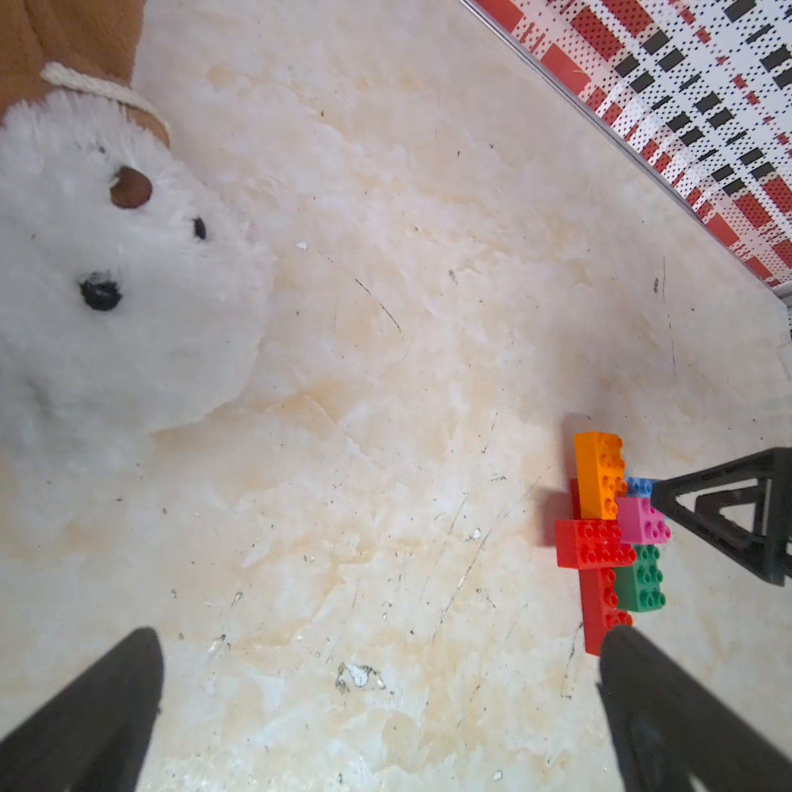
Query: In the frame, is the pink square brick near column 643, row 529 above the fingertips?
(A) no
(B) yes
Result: B
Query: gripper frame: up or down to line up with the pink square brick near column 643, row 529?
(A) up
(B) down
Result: B
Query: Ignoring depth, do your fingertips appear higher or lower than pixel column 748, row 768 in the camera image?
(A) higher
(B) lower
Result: A
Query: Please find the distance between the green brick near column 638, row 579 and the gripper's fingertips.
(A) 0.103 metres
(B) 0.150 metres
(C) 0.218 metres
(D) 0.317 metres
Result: D
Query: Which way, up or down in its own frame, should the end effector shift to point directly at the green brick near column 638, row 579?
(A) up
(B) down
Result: B
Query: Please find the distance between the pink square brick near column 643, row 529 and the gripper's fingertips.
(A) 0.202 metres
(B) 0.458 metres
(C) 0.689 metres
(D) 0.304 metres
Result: D
